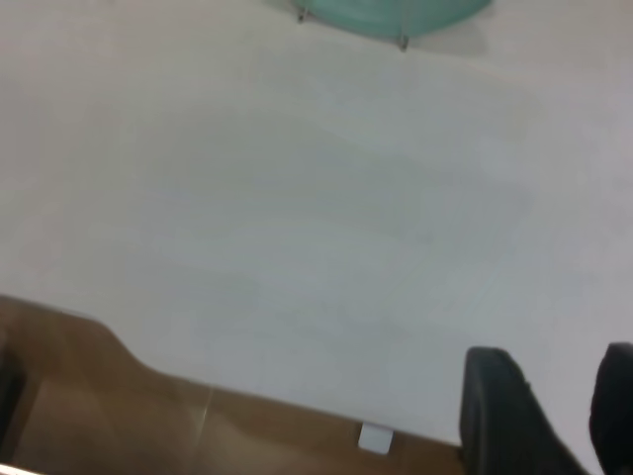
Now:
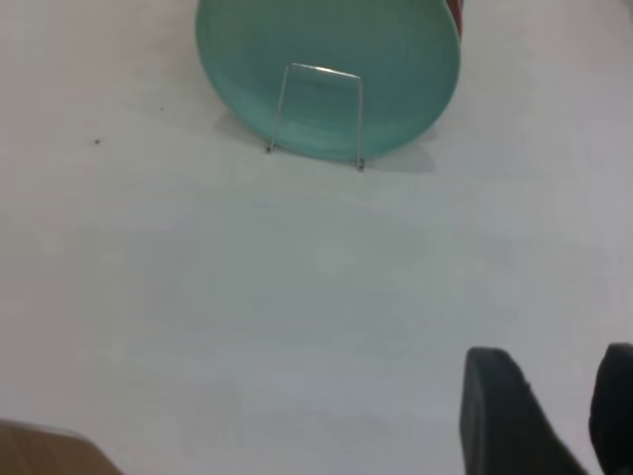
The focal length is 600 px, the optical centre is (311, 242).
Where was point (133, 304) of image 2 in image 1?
[149, 187]
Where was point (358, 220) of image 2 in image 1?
[395, 108]
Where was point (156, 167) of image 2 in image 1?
[176, 33]
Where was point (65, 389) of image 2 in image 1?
[80, 271]
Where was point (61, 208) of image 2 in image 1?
[73, 75]
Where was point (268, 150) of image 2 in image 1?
[300, 19]
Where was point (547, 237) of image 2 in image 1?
[602, 140]
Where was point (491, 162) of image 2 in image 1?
[551, 48]
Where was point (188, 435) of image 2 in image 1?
[204, 326]
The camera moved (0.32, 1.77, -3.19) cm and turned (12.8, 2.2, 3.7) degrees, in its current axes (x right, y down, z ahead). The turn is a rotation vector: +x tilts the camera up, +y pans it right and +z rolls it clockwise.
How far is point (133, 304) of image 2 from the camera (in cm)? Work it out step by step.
Same point in image 1: (149, 187)
Lens distortion: small
Without the rotation = (149, 187) rotated by (-12.8, -2.2, -3.7) degrees = (124, 333)
Parallax in y = 333 − 304 = 29 px
Pixels from centre = 333 − 242 = 91 px
Depth = (focal length × move down − pixels from centre × move ahead) ÷ parallax = (600 × 1.77 − 91 × (-3.19)) ÷ 29 = (1062 − (-290.29)) ÷ 29 = 1352.29 ÷ 29 = 46.6 cm
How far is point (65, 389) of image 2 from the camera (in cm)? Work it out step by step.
Same point in image 1: (80, 271)
Lens distortion: small
Without the rotation = (80, 271) rotated by (-12.8, -2.2, -3.7) degrees = (50, 428)
Parallax in y = 428 − 389 = 39 px
Pixels from centre = 428 − 242 = 186 px
Depth = (focal length × move down − pixels from centre × move ahead) ÷ parallax = (600 × 1.77 − 186 × (-3.19)) ÷ 39 = (1062 − (-593.34)) ÷ 39 = 1655.34 ÷ 39 = 42.4 cm
